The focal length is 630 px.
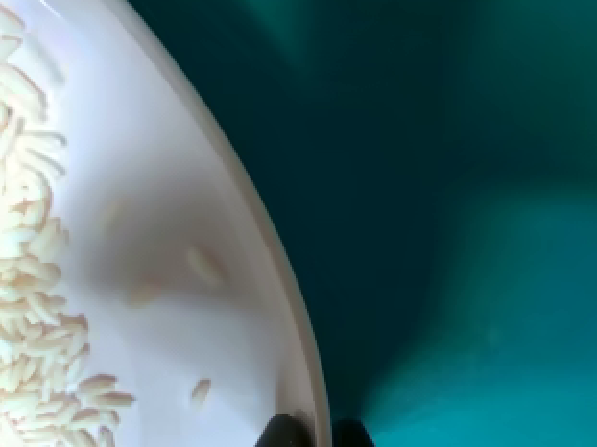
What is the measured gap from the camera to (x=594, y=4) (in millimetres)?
70

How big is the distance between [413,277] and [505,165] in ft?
0.07

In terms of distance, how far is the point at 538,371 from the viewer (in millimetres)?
92

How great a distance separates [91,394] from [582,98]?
8.2 cm

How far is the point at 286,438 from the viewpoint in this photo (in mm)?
84

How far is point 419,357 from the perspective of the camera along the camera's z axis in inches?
3.71

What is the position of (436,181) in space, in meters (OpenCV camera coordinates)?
(0.018, -0.006, 0.082)

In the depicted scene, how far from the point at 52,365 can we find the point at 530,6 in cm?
8.3

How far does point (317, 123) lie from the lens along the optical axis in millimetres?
81

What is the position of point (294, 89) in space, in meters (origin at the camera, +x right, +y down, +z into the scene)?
(0.000, -0.017, 0.079)

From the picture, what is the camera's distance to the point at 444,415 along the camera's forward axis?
9.8cm

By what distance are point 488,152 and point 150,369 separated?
2.33 inches

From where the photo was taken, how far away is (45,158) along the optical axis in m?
0.09

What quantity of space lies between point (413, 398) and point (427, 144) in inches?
1.64

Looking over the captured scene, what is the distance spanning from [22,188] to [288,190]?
0.120 feet

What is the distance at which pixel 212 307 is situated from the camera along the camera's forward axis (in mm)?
92

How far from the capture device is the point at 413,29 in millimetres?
74

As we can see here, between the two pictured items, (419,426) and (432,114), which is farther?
(419,426)

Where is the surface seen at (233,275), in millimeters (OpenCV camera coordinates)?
(-9, 7, 90)

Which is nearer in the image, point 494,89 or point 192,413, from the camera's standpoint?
point 494,89
